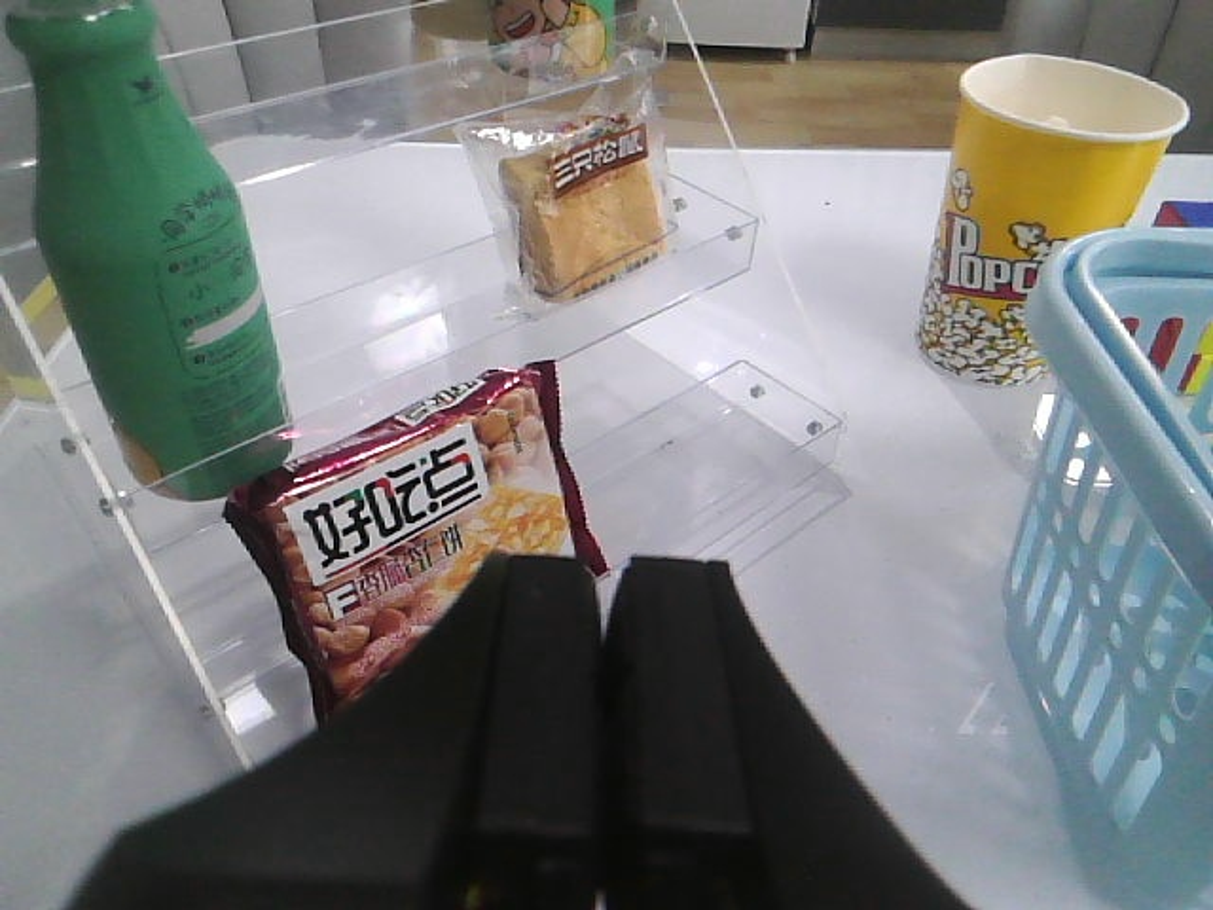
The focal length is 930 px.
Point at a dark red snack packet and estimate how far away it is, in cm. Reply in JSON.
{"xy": [368, 531], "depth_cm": 35.7}
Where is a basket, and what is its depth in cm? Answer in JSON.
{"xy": [1109, 577], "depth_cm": 35.3}
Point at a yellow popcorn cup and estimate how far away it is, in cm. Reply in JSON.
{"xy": [1064, 137], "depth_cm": 48.7}
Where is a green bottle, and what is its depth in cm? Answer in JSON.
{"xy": [141, 232], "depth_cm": 30.0}
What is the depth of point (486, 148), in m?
0.437
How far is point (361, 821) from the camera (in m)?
0.066
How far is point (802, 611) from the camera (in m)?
0.463
